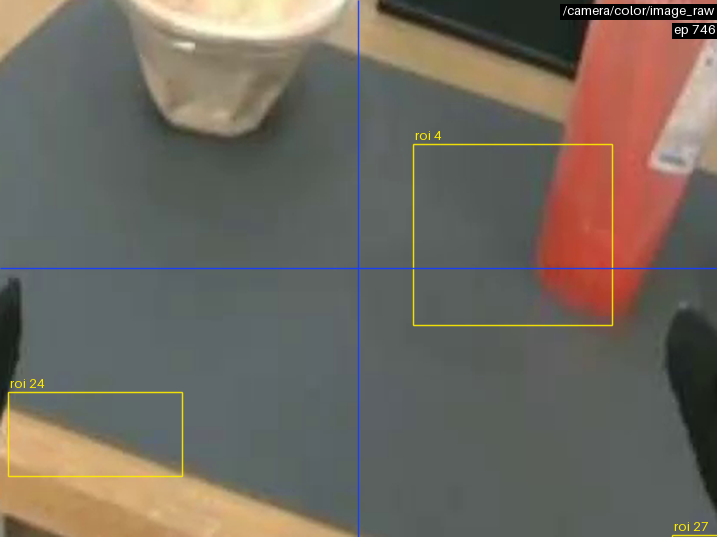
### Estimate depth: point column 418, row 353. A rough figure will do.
385mm

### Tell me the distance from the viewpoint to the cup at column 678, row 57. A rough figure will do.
394mm

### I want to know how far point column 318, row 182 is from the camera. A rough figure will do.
476mm

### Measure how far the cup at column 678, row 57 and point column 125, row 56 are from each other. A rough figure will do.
321mm

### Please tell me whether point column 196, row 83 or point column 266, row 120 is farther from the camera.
point column 266, row 120

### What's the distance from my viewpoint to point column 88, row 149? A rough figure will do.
434mm

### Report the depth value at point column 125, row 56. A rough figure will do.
531mm

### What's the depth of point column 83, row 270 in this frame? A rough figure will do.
360mm

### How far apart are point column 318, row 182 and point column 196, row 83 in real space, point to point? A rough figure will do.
79mm

